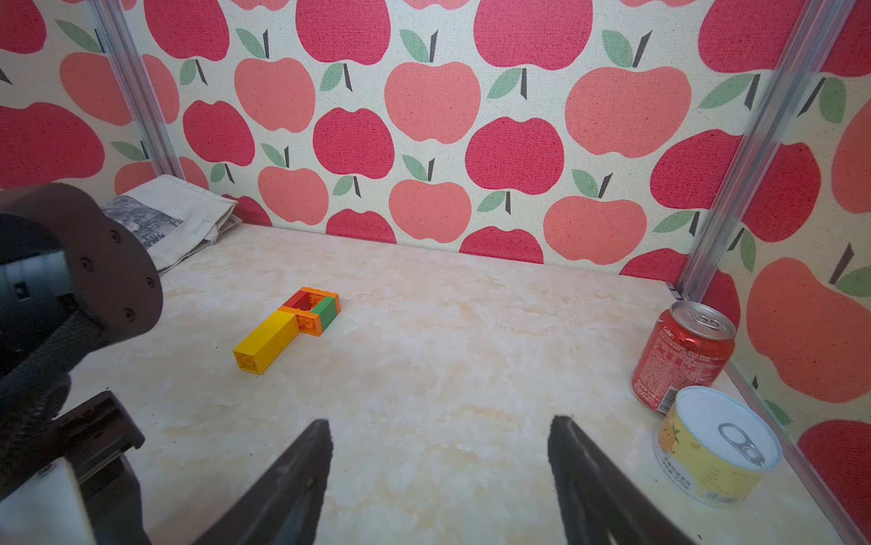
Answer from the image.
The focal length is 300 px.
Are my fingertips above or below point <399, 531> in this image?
Above.
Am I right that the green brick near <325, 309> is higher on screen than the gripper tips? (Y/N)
Y.
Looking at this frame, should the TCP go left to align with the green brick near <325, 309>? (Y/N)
Y.
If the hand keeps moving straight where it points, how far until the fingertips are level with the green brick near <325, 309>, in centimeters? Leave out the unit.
31.0
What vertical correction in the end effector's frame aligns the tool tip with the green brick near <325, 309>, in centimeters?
down: 16.9
